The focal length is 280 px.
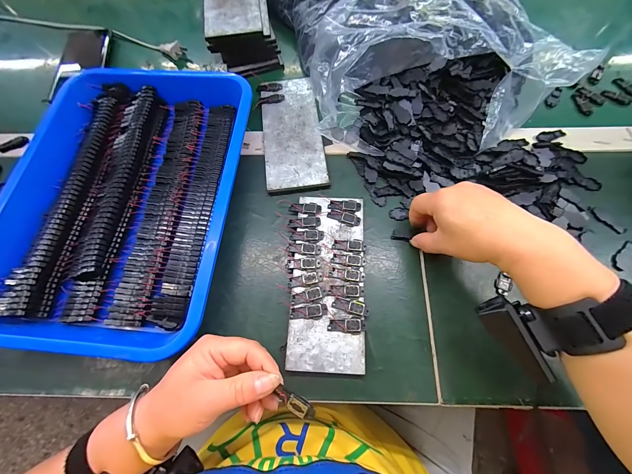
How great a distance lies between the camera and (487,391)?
0.891 feet

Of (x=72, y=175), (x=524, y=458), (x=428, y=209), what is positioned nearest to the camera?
(x=428, y=209)

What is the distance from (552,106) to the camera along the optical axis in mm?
409

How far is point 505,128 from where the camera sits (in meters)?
0.38

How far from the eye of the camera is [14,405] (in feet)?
3.35

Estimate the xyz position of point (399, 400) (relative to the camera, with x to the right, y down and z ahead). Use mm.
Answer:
(82, 160, 273)

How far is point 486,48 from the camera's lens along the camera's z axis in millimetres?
339

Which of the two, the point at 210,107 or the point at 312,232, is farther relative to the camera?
the point at 210,107

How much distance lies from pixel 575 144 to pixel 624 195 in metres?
0.09

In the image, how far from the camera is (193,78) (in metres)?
0.39

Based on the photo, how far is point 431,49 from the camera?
317 mm

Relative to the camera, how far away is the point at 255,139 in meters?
0.40

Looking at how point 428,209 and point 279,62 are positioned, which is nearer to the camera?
point 428,209

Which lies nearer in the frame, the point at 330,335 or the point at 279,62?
the point at 330,335

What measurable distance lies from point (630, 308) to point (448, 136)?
25.7 centimetres

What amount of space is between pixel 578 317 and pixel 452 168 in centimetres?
21.6

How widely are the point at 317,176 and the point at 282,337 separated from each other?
0.20 m

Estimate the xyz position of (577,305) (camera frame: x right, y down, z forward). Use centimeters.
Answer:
(18.2, 4.8, 19.4)

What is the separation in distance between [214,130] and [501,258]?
1.195 feet

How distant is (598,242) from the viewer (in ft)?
1.07

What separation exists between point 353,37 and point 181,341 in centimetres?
37.4

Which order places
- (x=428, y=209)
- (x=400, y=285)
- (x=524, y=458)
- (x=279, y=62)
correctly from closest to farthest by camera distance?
(x=428, y=209) → (x=400, y=285) → (x=279, y=62) → (x=524, y=458)

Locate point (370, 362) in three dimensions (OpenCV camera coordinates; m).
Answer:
(0.055, 0.126, 0.280)
